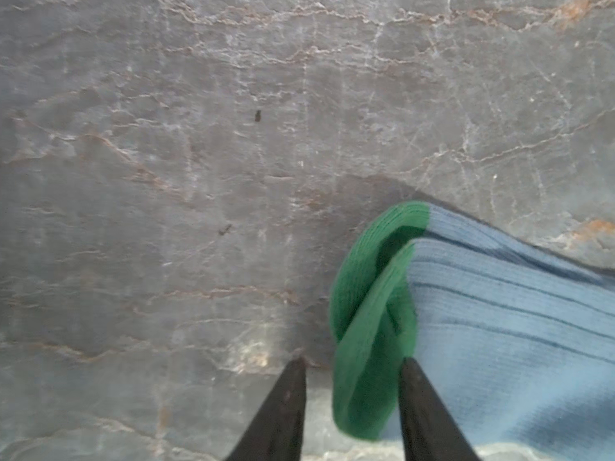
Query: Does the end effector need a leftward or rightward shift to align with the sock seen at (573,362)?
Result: right
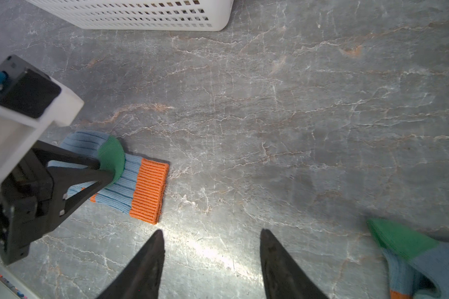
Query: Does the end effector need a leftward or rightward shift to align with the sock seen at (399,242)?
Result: right
